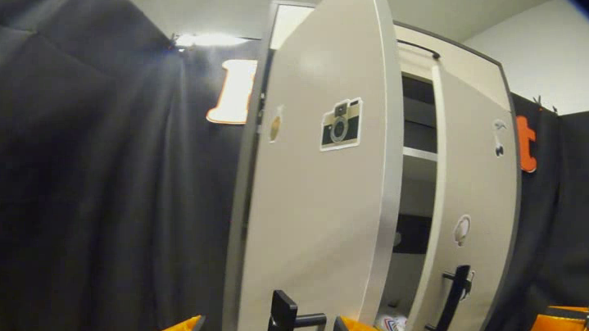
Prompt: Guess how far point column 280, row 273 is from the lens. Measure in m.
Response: 0.223m

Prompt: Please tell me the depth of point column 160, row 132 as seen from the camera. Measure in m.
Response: 0.819m

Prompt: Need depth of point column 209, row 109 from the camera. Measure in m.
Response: 0.875m

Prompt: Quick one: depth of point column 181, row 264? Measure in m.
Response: 0.775m

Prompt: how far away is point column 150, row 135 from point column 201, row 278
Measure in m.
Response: 0.577m

